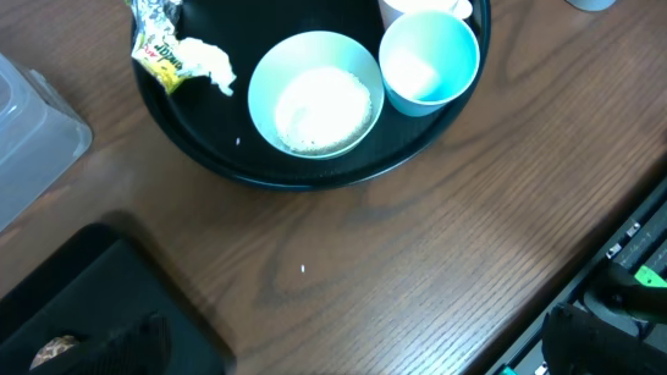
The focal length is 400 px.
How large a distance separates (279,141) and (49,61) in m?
0.286

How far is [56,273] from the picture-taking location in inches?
14.68

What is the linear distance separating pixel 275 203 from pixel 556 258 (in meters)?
0.260

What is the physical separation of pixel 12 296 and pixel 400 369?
0.347 metres

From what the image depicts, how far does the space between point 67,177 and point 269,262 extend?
0.224 metres

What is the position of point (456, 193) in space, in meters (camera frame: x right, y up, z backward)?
(0.114, -0.006, -0.362)

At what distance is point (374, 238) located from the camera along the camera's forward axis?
362mm

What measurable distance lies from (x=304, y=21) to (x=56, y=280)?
1.127ft

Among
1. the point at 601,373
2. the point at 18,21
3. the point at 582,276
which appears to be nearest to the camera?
the point at 601,373

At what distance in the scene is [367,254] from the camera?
14.16 inches

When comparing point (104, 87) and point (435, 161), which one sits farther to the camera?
point (104, 87)

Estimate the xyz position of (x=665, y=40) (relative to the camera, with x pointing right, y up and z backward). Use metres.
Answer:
(0.330, 0.146, -0.370)

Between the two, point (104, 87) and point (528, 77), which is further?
point (104, 87)

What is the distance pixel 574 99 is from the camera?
368 mm

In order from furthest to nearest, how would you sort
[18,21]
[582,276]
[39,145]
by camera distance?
[18,21] > [39,145] > [582,276]

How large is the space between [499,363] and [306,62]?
312mm

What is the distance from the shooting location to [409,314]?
345 millimetres

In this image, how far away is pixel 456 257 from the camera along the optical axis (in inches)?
13.80

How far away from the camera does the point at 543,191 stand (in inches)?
13.92

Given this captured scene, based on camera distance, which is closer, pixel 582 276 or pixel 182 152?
pixel 582 276

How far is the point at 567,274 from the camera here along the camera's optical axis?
13.23 inches

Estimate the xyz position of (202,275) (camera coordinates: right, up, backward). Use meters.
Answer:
(-0.120, -0.081, -0.372)

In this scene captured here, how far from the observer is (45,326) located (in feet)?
1.225
